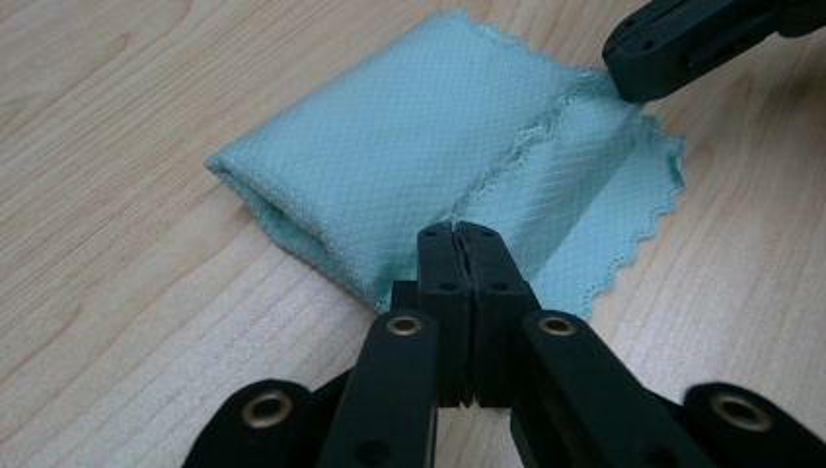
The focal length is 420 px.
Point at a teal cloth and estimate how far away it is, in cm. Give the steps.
Position in the image: (462, 131)
Edges: (340, 76), (602, 288)
Size in pixels = √((602 − 340)² + (288 − 76)²) = 337 px
Real size ≈ 11.2 cm
Distance from the camera = focal length × real size ÷ size in pixels = 420 × 11.2 ÷ 337 = 14.0 cm
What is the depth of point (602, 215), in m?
0.14
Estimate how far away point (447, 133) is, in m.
0.14
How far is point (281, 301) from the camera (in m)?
0.13
